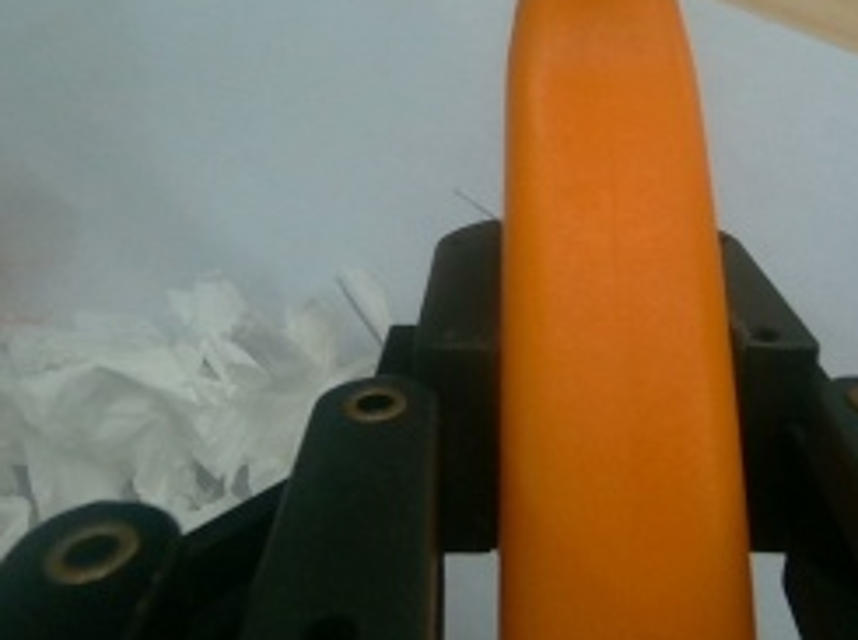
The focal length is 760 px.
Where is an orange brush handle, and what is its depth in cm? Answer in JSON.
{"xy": [625, 582], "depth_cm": 6.5}
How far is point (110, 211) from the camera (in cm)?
25.6
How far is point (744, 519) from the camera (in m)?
0.069
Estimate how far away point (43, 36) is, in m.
0.328
